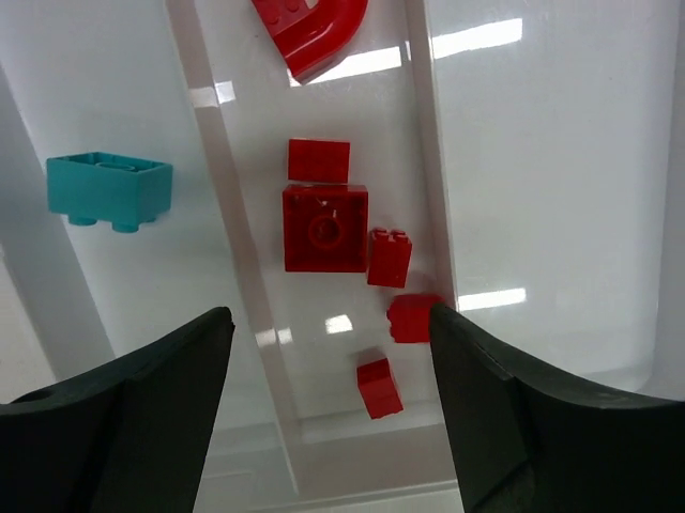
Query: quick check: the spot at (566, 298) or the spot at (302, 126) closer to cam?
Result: The spot at (302, 126) sits closer.
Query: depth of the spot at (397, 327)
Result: 182mm, roughly.
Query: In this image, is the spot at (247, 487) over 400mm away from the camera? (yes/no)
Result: No
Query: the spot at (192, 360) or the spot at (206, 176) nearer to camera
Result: The spot at (192, 360) is nearer.
